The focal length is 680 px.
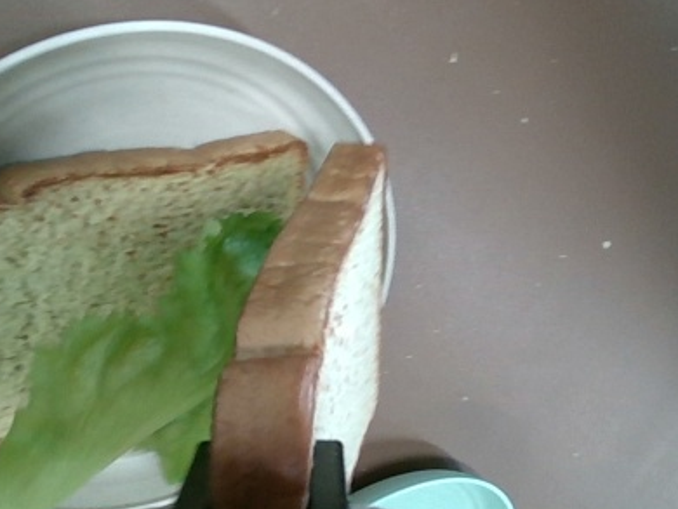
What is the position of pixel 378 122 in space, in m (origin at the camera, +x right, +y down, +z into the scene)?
(0.017, -0.057, 0.291)

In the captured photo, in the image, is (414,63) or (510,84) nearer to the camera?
(414,63)

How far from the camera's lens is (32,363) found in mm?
235

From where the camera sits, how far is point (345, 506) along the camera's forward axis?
0.13 metres

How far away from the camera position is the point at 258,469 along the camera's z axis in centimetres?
12.7

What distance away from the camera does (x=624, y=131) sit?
0.37m

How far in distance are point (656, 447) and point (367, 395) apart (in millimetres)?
436

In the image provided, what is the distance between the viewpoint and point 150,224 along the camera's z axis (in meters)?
0.24

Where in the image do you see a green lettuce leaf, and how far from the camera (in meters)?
(126, 386), 0.219 meters

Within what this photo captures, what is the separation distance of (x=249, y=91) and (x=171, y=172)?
0.04 m

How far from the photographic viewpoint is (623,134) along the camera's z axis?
1.228 feet

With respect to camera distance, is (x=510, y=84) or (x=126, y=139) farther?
(x=510, y=84)

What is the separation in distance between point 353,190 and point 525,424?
0.32 m

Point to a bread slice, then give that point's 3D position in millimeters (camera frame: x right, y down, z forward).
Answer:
(63, 273), at (-95, 7, 228)

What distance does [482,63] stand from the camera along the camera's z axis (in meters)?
0.30

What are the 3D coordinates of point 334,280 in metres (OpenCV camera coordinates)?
(-0.001, 0.006, 0.150)

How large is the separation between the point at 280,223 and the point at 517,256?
17.0 cm

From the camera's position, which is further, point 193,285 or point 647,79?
point 647,79

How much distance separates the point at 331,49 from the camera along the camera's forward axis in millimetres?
266
